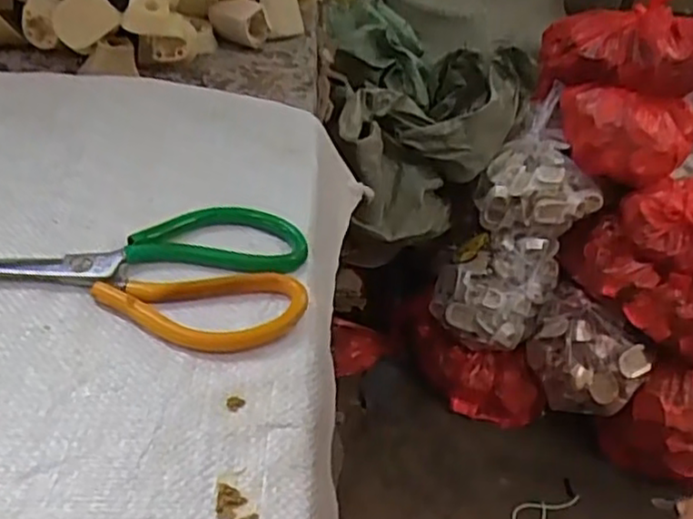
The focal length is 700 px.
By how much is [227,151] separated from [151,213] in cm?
7.8

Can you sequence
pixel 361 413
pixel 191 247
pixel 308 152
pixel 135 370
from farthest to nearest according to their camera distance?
pixel 361 413
pixel 308 152
pixel 191 247
pixel 135 370

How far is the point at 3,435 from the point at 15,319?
69 millimetres

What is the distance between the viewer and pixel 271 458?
31.0cm

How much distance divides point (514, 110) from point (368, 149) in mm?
353

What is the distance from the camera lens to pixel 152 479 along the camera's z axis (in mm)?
296

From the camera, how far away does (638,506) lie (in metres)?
1.164

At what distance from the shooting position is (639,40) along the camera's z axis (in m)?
1.135

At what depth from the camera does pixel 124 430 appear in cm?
31.2

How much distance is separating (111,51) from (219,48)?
100mm

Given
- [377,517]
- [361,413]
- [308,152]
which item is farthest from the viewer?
[361,413]

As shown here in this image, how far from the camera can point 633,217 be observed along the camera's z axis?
3.616 feet

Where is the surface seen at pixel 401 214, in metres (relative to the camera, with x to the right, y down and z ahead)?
(0.090, -0.073, 1.146)

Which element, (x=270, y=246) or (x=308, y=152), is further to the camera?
(x=308, y=152)

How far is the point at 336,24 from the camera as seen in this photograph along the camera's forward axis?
108.9 centimetres

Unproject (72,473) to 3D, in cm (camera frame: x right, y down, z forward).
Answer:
(-11.5, 8.9, 29.4)

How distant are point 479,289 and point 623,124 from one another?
0.344m

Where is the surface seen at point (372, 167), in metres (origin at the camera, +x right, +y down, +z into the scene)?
(0.039, -0.138, 1.053)

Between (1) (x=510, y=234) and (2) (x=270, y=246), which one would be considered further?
(1) (x=510, y=234)

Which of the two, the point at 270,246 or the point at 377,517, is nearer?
the point at 270,246

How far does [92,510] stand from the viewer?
283 millimetres

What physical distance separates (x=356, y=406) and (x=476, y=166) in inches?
17.79

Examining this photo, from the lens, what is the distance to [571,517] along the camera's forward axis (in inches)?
43.98
